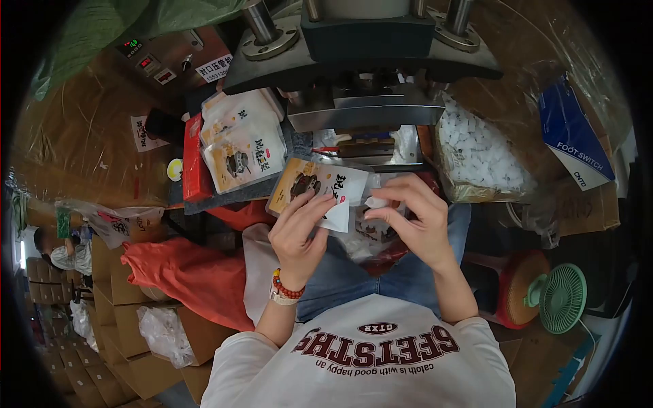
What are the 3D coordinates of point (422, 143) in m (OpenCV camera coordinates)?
(0.202, -0.140, 0.384)

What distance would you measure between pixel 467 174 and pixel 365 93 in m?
0.26

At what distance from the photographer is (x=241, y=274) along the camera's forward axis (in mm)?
874

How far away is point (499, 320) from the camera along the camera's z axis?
0.51 metres

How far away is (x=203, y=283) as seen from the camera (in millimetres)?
558

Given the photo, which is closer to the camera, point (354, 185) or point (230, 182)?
point (354, 185)

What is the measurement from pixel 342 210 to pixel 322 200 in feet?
0.10

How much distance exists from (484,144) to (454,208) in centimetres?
24.7

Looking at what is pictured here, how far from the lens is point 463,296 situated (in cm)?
26.3

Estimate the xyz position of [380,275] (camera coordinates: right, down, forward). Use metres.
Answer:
(0.145, 0.170, 0.517)

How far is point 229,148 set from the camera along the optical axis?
0.43m

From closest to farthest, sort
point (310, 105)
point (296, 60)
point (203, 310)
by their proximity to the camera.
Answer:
1. point (296, 60)
2. point (310, 105)
3. point (203, 310)

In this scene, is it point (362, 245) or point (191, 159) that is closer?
point (191, 159)

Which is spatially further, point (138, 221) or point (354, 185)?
point (138, 221)

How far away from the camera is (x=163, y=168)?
454 millimetres

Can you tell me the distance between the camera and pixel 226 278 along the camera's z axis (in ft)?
2.41

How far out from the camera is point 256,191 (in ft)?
1.39

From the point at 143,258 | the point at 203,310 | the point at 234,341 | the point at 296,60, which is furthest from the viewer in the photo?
the point at 203,310

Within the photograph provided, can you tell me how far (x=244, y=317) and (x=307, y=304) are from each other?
0.45m

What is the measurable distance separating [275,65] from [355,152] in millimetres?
258

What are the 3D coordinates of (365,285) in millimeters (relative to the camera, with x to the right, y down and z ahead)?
(103, 188, 495)

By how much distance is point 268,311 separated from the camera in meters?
0.33

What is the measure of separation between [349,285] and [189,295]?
1.481 feet
